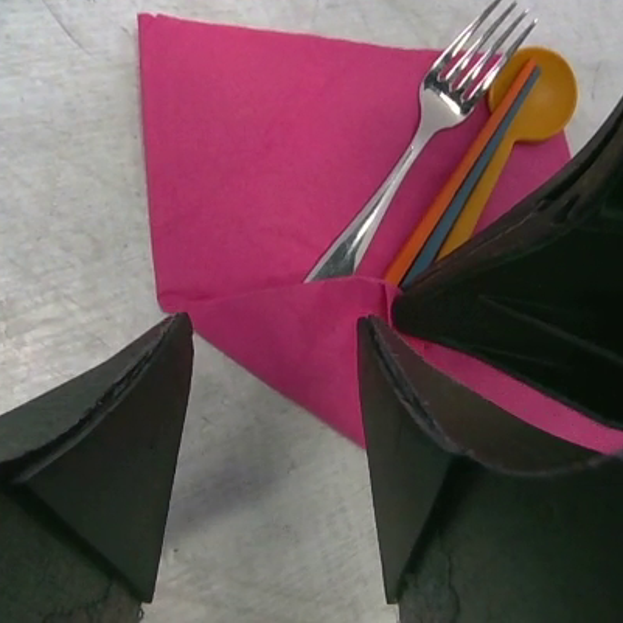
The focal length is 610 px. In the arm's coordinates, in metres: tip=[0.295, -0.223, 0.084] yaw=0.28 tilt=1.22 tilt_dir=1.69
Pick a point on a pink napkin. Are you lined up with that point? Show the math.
Pink napkin: pixel (277, 129)
Where the gripper would land if it went straight down: (209, 358)
Gap right in the picture ~ 0.020 m
Gap up in the picture ~ 0.089 m
Picture right, in the arm's axes = (cos(yaw), sin(yaw)) = (cos(0.28), sin(0.28)) = (0.961, 0.276)
Picture up, in the arm's axes = (-sin(yaw), cos(yaw)) = (-0.276, 0.961)
Move = gap right * picture right + gap up * picture up = 0.020 * (0.961, 0.276) + 0.089 * (-0.276, 0.961) = (-0.005, 0.091) m
Target = tip + move = (0.295, -0.223) + (-0.005, 0.091) = (0.290, -0.132) m
Length of the move = sqrt((-0.005)**2 + 0.091**2) = 0.091 m
Lined up (within 0.02 m)? 0.091 >= 0.02, so no
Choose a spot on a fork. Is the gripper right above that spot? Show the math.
Fork: pixel (460, 75)
Where the gripper would land if it went straight down: (209, 358)
Gap right in the picture ~ 0.104 m
Gap up in the picture ~ 0.130 m
Picture right, in the arm's axes = (cos(yaw), sin(yaw)) = (cos(0.28), sin(0.28)) = (0.961, 0.276)
Picture up, in the arm's axes = (-sin(yaw), cos(yaw)) = (-0.276, 0.961)
Move = gap right * picture right + gap up * picture up = 0.104 * (0.961, 0.276) + 0.130 * (-0.276, 0.961) = (0.064, 0.154) m
Target = tip + move = (0.295, -0.223) + (0.064, 0.154) = (0.359, -0.069) m
Length of the move = sqrt(0.064**2 + 0.154**2) = 0.167 m
Lined up (within 0.02 m)? 0.167 >= 0.02, so no
